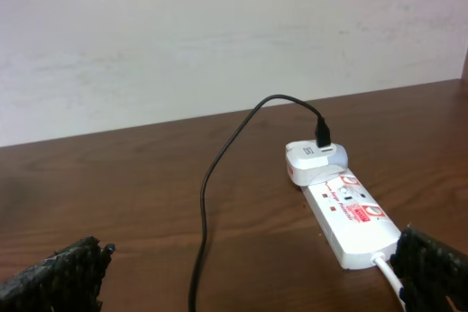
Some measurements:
In the direction the gripper is pointing, how far off is the socket at (351, 215)? Reply in plain English.
Approximately 17.4 centimetres.

If the gripper were to line up with the socket at (351, 215), would it shift left or right? Reply in plain English.
Right for the socket at (351, 215).

